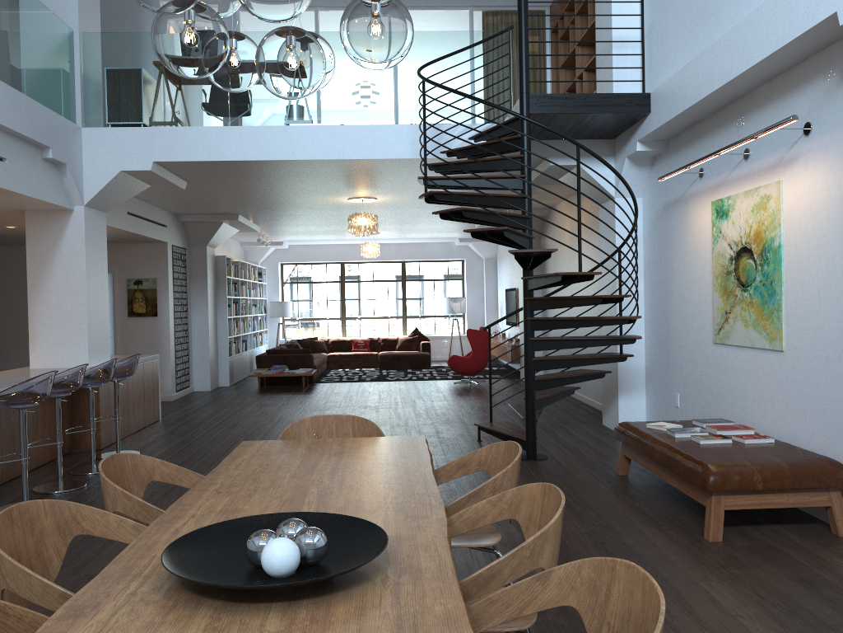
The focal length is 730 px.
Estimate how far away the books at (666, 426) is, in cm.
563.7
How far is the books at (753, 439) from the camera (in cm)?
504.6
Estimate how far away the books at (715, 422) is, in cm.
569.7
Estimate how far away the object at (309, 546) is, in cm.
194.5
